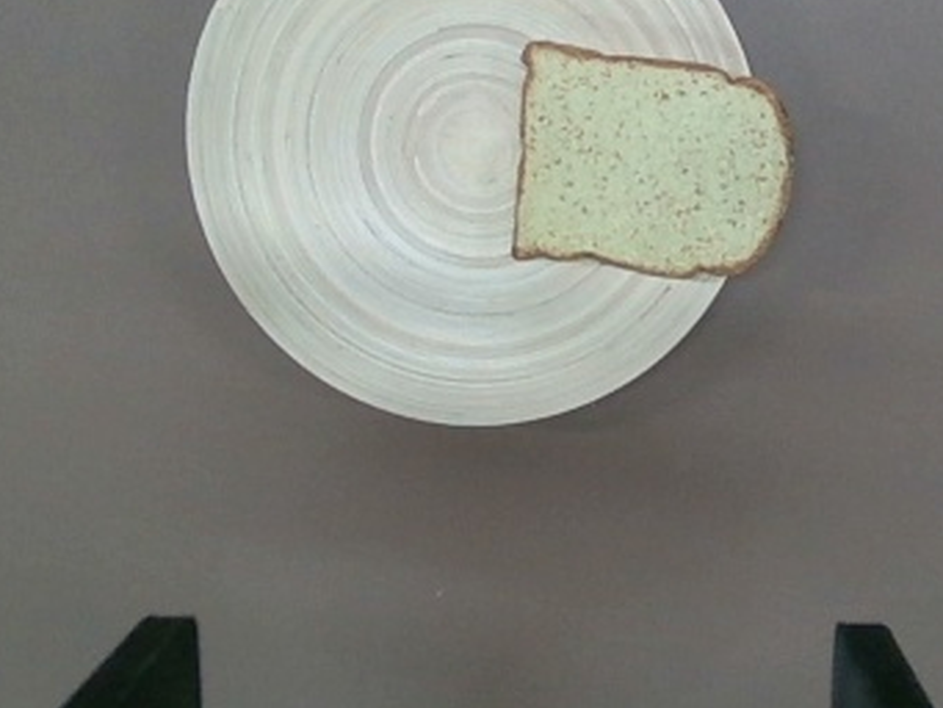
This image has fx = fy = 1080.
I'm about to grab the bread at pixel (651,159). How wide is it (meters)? 0.139 m.
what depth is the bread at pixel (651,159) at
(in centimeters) 54.7 cm.
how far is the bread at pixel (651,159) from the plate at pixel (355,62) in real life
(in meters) 0.168 m.
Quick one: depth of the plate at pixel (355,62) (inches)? 22.6 in.
